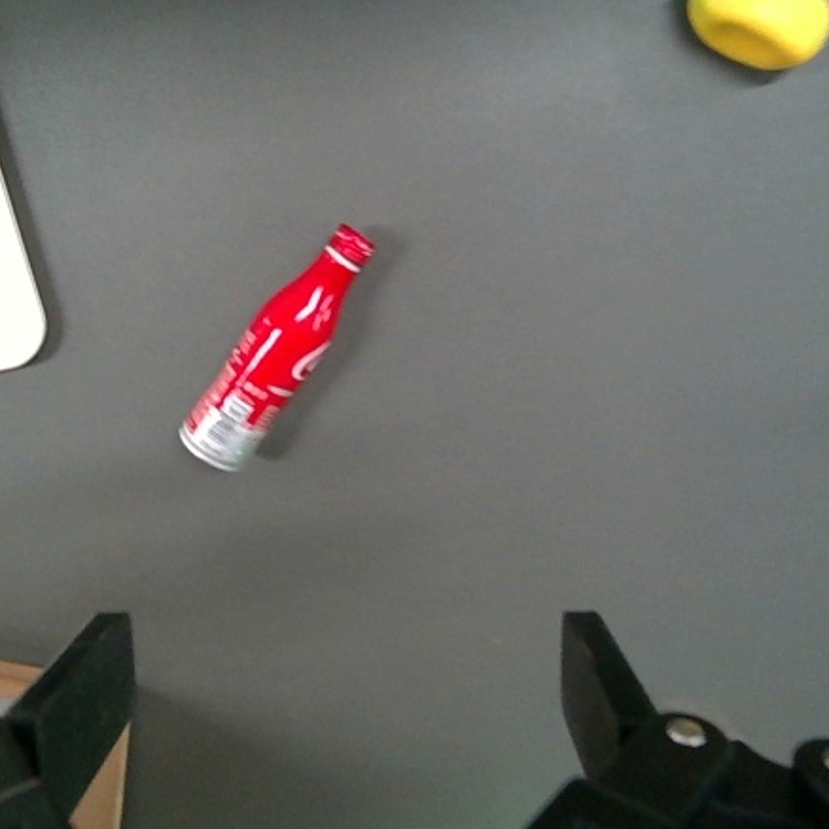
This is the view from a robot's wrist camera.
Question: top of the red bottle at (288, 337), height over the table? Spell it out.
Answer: Five centimetres.

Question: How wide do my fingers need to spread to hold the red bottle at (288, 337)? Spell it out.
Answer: Five centimetres.

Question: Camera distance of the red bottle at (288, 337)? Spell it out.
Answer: Forty-seven centimetres.

